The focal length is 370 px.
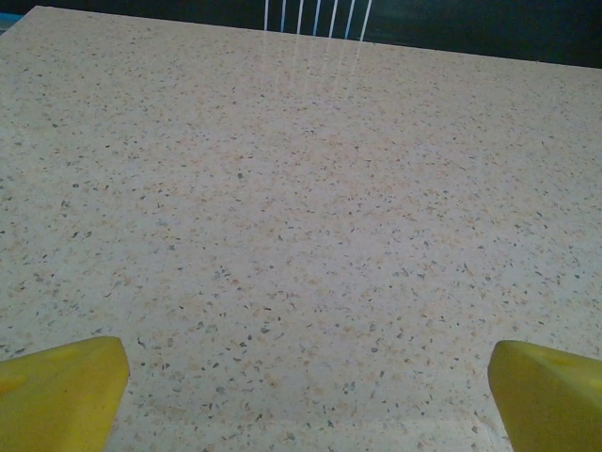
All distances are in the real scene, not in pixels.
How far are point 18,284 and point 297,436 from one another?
14.7cm

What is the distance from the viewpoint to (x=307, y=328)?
0.18m

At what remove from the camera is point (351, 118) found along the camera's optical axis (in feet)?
1.01

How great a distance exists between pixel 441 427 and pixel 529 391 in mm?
94

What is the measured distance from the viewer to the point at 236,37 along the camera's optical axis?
1.257 ft

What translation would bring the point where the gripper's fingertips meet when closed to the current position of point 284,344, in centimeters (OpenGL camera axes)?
(-0.9, -2.1, -7.8)

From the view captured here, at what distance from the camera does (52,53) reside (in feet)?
1.03

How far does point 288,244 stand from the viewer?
0.690ft

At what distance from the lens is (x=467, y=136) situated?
1.028 ft

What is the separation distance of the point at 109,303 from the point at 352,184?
0.16 m

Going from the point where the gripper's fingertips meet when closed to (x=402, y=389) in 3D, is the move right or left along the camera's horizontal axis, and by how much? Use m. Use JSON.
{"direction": "right", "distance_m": 0.044}

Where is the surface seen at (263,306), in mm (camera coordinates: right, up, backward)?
(-18, -40, -182)

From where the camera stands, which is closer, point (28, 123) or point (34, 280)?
point (34, 280)

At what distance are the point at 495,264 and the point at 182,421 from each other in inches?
7.48

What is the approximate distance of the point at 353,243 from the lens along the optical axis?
217mm

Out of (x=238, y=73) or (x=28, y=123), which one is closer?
(x=28, y=123)

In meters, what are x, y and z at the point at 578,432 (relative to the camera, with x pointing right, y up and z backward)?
(0.049, -0.036, -0.064)

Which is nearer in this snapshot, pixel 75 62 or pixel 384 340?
pixel 384 340

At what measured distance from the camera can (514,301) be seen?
204 mm

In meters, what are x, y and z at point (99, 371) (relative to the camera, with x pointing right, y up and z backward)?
(-0.046, -0.033, -0.083)

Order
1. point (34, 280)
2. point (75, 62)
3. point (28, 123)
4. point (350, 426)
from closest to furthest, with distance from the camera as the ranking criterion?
1. point (350, 426)
2. point (34, 280)
3. point (28, 123)
4. point (75, 62)

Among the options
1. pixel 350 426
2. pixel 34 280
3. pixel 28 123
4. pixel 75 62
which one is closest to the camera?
pixel 350 426

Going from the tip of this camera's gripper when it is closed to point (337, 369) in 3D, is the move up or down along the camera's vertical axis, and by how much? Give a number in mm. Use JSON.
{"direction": "down", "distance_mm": 31}

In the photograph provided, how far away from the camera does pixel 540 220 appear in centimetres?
25.3

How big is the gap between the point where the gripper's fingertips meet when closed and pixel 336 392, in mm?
78

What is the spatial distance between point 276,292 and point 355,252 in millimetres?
53

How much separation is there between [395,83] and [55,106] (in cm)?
29.5
